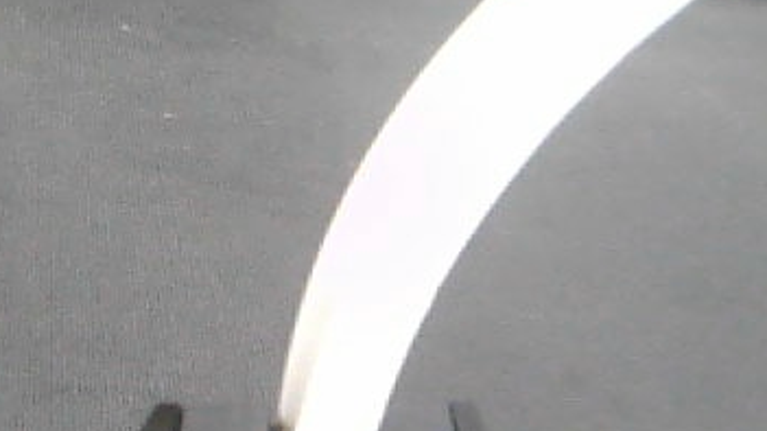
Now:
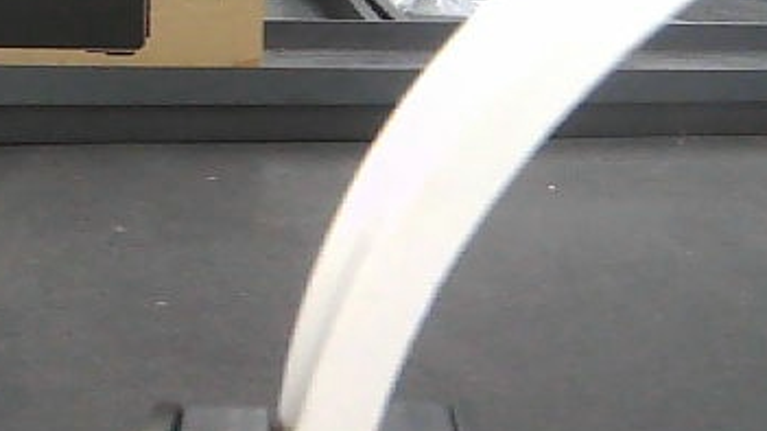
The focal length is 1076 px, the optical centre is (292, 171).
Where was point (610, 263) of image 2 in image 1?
[652, 118]
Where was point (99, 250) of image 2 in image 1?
[102, 48]
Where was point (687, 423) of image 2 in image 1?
[723, 299]
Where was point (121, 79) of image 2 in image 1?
out of view
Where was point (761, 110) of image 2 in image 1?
out of view
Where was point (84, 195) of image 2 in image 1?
out of view
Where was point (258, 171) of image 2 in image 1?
out of view
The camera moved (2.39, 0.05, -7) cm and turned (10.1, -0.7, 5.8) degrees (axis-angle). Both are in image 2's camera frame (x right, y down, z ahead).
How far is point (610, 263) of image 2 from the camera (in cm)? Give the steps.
Match in image 1: (652, 118)
Lens distortion: small
Without the rotation = (652, 118) rotated by (-10.1, 0.7, -5.8) degrees = (671, 271)
Disparity in x = 671 - 610 = 61 px
Pixels from centre = 671 - 292 = 379 px
Depth = (focal length · move right - pixels from centre · move ahead) / disparity = (1076 · 2.39 - 379 · (-7)) / 61 = (2571.64 - (-2653)) / 61 = 5224.64 / 61 = 85.6 cm
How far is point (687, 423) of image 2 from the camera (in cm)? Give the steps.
Match in image 1: (723, 299)
Lens distortion: small
Without the rotation = (723, 299) rotated by (-10.1, 0.7, -5.8) degrees = (774, 451)
Disparity in x = 774 - 687 = 87 px
Pixels from centre = 774 - 292 = 482 px
Depth = (focal length · move right - pixels from centre · move ahead) / disparity = (1076 · 2.39 - 482 · (-7)) / 87 = (2571.64 - (-3374)) / 87 = 5945.64 / 87 = 68.3 cm
